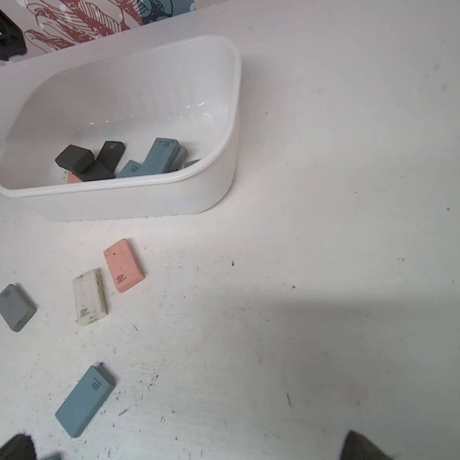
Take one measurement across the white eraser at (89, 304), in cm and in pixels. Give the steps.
True size ≈ 4.6 cm
Edge pixels: (82, 274), (93, 321)
Size in the image = √((93 - 82)² + (321 - 274)²) = 48 px
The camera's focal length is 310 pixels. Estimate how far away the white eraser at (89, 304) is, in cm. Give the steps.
Depth = focal length · true size / size in the image = 310 · 4.6 / 48 = 29.7 cm
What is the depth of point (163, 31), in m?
0.454
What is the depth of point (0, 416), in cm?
27.2
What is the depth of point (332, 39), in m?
0.340
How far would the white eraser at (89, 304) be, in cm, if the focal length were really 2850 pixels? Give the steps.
Depth = focal length · true size / size in the image = 2850 · 4.6 / 48 = 273.1 cm
